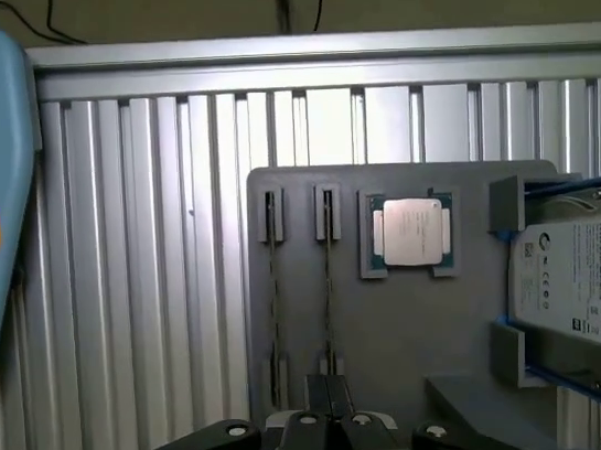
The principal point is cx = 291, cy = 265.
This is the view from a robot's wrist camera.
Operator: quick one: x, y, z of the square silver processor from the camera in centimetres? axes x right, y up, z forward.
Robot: (7.8, 1.5, 27.6)
